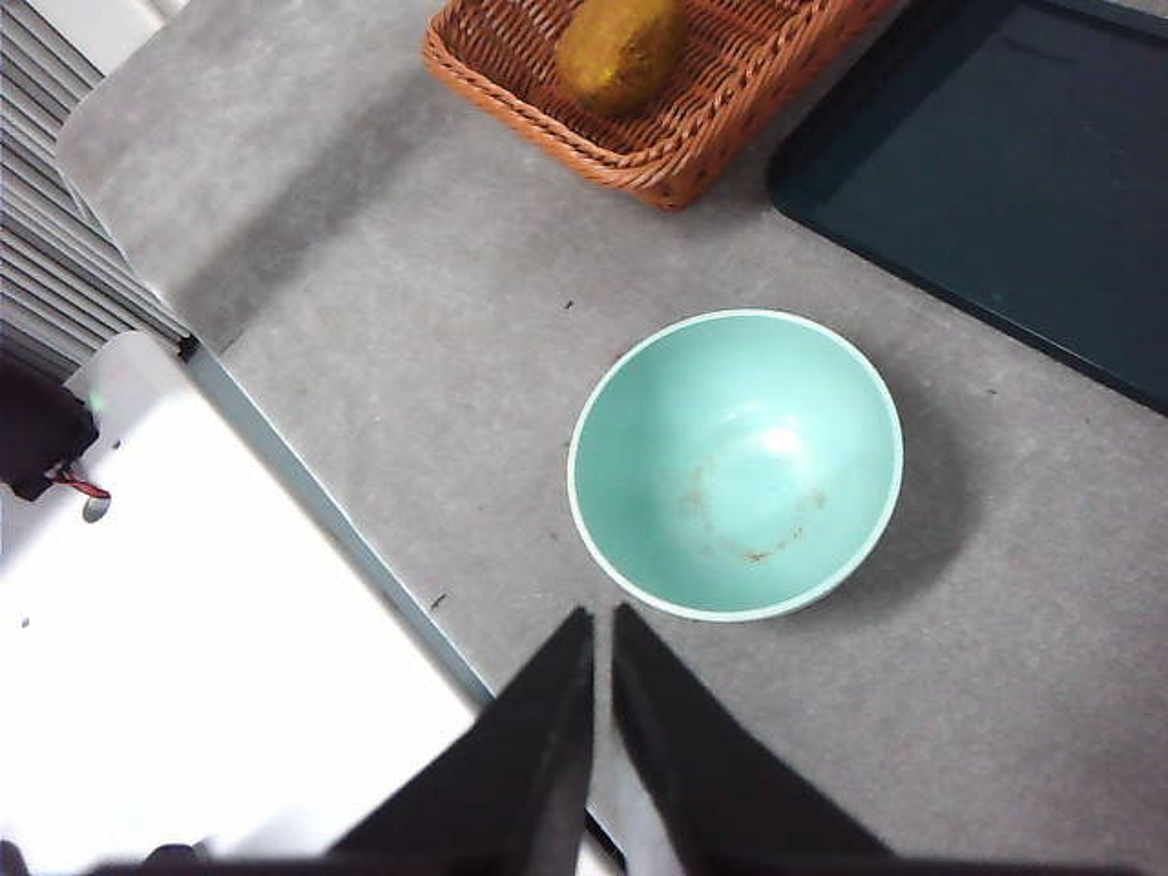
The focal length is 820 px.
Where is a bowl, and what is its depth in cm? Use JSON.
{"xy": [736, 468], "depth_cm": 34.7}
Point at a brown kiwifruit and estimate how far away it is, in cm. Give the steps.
Position in the image: (619, 50)
Endpoints: (555, 59), (679, 59)
Span in pixels = 679 - 555 = 124 px
Physical span ≈ 6.5 cm
Distance = focal length · physical span / span in pixels = 820 · 6.5 / 124 = 43.0 cm
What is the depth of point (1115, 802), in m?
0.26
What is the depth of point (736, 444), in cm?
34.9
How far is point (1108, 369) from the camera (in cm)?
30.9
